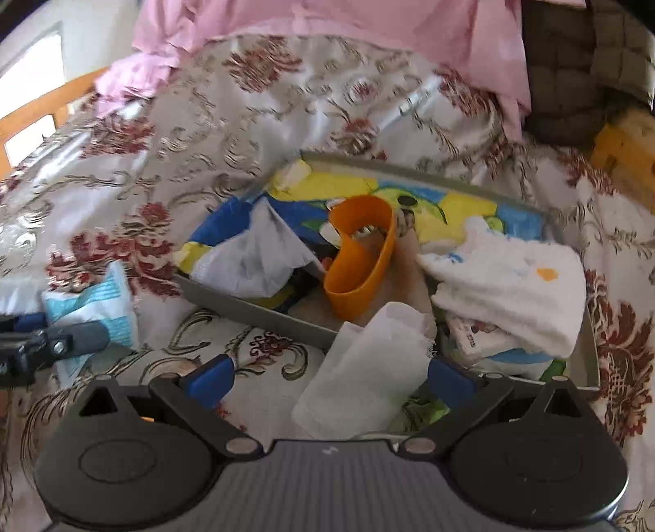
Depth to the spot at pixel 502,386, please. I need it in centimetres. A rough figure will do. 8 centimetres
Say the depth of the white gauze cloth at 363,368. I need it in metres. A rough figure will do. 0.17 metres
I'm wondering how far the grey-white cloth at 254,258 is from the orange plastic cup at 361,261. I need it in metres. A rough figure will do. 0.08 metres
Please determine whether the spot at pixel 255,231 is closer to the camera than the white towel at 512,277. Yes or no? no
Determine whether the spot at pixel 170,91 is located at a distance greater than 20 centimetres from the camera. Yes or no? yes
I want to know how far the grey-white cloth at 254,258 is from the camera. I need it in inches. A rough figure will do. 8 inches
